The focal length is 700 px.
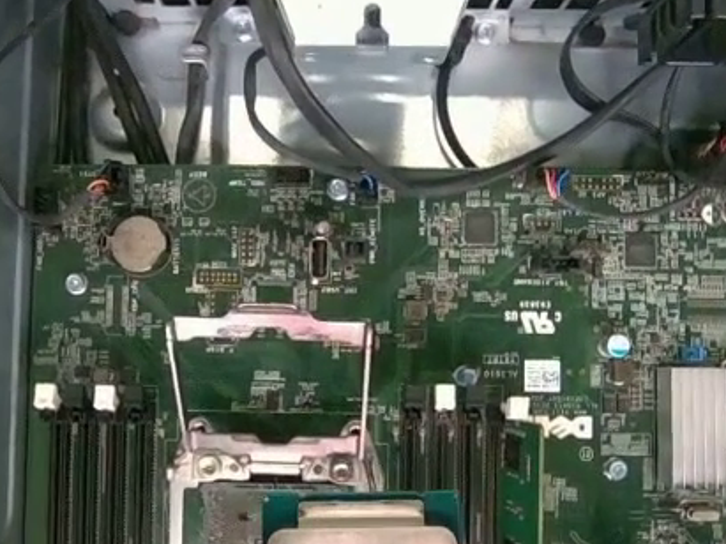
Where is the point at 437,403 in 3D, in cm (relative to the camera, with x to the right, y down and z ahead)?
(2.4, 4.4, 23.2)

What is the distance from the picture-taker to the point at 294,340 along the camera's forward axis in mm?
250

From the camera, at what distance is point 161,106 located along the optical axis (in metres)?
0.275

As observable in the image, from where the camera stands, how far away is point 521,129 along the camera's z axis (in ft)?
0.907

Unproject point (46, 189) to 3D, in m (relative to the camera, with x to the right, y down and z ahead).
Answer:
(-0.114, -0.030, 0.248)

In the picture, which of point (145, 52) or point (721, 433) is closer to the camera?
point (721, 433)

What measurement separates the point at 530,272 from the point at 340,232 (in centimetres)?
7.0

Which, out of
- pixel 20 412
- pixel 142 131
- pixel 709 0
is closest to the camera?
pixel 709 0

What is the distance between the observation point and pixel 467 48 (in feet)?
0.916

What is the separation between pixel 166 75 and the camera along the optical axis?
0.277 m

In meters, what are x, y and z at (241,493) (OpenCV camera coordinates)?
(-0.043, 0.078, 0.240)

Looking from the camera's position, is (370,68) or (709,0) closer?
(709,0)

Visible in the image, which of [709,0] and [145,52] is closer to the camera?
[709,0]

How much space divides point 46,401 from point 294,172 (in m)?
0.116

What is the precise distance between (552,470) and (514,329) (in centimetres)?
5.2

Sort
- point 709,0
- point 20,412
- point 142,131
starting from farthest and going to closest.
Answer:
point 142,131 → point 20,412 → point 709,0

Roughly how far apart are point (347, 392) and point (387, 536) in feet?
0.314

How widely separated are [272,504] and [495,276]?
131mm

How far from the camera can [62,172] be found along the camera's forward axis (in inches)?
9.97

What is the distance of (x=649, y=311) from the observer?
0.257m

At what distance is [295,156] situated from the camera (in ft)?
0.859

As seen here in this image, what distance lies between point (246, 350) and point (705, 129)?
192mm

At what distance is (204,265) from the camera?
25.2 cm
